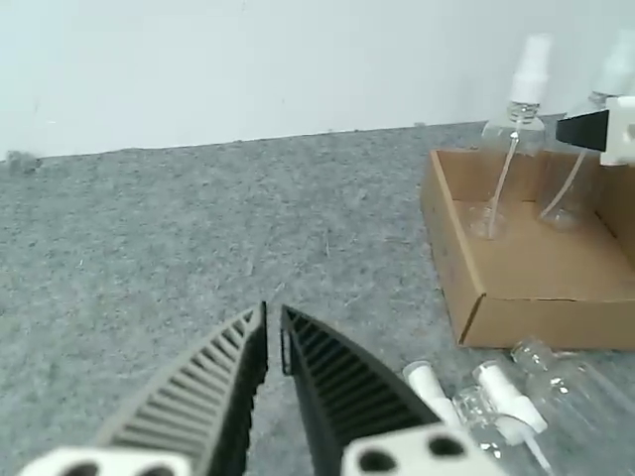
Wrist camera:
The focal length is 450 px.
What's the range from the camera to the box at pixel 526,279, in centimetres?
35.6 cm, roughly.

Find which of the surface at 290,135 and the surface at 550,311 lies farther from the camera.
Probably the surface at 290,135.

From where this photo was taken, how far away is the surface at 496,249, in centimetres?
38.0 cm or so.

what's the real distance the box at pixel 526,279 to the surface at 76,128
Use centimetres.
Best guess: 46.9 cm.

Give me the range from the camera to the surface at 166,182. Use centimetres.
43.7 cm, roughly.

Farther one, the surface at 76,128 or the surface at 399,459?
The surface at 76,128 is further away.

